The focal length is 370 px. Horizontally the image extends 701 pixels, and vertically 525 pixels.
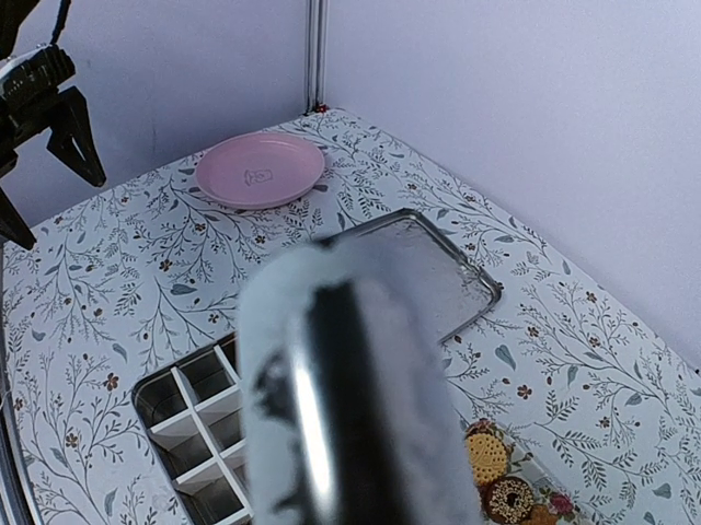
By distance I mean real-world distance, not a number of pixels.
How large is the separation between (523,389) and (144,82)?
0.707 metres

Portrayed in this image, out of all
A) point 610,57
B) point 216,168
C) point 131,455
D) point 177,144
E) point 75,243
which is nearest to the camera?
point 131,455

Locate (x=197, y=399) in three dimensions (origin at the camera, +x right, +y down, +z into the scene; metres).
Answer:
(-0.136, 0.124, 0.297)

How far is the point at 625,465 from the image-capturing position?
0.910 ft

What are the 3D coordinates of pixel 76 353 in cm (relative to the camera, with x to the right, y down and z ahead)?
(-30.6, 10.4, 32.8)

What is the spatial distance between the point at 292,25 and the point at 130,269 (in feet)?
1.798

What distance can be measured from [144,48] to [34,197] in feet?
1.022

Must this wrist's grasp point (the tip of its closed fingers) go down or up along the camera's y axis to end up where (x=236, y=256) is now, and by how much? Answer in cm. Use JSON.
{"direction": "up", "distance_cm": 5.7}

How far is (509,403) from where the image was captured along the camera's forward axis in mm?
333

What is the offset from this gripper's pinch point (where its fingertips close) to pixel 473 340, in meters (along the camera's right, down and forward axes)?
(0.131, 0.035, 0.290)

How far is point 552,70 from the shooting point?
388mm

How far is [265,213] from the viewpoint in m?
0.500

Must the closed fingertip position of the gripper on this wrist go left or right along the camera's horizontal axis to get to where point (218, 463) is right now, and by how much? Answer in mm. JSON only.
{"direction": "left", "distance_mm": 99}

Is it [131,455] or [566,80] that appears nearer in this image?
[131,455]

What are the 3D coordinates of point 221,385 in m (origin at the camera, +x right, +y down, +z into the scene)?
(-0.121, 0.117, 0.321)

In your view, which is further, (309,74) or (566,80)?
(309,74)

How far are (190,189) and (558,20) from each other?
0.566 meters

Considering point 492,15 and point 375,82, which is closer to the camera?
point 492,15

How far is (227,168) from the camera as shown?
1.836 ft

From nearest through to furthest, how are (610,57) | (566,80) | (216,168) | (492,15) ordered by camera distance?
(610,57)
(566,80)
(492,15)
(216,168)

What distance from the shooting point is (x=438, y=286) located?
0.429 meters

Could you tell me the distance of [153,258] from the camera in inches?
17.01

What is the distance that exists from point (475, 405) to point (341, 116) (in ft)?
1.971

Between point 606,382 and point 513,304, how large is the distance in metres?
0.152

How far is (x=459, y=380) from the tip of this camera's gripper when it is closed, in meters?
0.287

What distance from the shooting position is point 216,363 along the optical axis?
31.0cm

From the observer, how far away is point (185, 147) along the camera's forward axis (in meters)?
0.651
